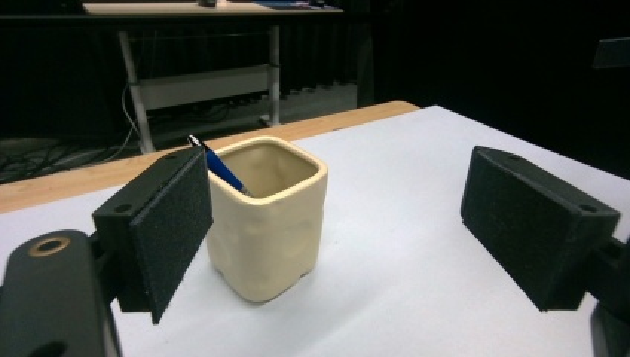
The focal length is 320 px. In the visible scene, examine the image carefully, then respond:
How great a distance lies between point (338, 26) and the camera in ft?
8.380

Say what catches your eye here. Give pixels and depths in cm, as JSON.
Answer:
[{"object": "blue pen", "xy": [222, 170], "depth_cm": 22.4}]

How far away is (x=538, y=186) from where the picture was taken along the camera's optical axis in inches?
3.13

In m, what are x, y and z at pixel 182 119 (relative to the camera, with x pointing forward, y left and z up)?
(2.177, 0.900, 0.400)

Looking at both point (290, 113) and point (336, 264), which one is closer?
point (336, 264)

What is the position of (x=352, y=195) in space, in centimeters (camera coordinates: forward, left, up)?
(40.4, -4.7, -2.1)

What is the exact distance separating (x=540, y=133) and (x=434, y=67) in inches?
20.36

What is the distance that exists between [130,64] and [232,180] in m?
1.552

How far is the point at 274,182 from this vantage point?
0.299 m

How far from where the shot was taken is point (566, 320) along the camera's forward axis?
0.266 meters

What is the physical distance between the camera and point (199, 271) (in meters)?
0.291

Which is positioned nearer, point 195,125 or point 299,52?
point 195,125

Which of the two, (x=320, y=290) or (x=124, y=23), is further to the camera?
(x=124, y=23)

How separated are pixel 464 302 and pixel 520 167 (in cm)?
22.9

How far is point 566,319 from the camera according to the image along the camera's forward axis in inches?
10.53

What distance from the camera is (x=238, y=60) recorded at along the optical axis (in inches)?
86.84

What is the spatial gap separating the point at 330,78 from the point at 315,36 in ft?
1.273

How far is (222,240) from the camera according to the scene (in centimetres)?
24.7
